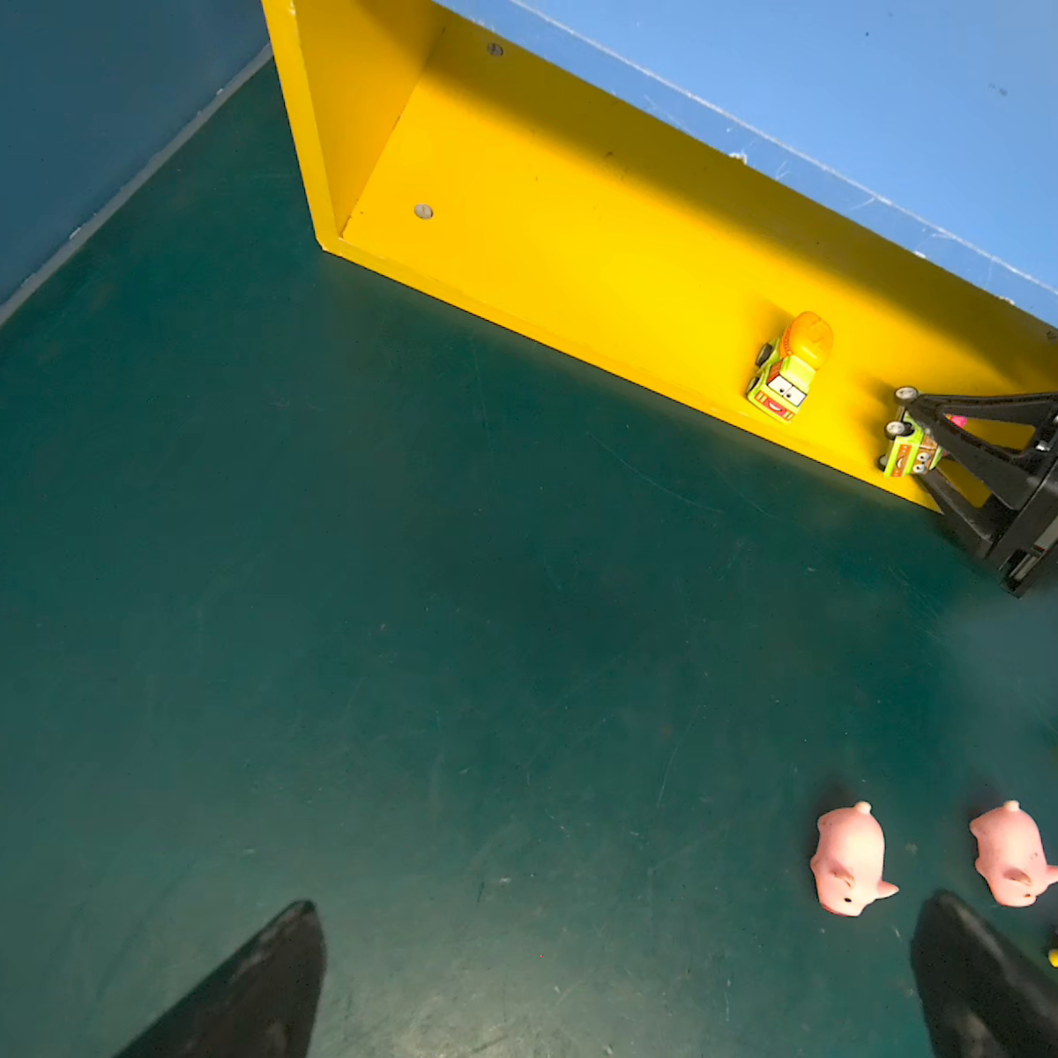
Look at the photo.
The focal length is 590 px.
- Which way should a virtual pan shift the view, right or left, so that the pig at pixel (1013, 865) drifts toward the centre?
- Right
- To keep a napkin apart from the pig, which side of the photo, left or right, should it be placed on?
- Left
